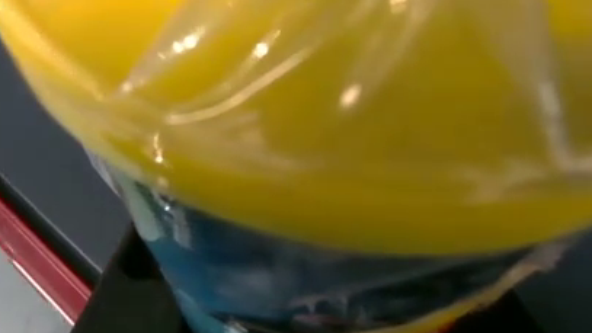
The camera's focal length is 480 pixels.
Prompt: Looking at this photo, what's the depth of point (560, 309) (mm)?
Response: 269

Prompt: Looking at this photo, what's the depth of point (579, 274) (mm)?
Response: 283

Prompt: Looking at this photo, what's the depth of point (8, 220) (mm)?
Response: 279

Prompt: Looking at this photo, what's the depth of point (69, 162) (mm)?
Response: 294

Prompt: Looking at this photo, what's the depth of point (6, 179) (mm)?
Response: 286

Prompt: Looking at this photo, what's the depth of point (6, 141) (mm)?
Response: 300

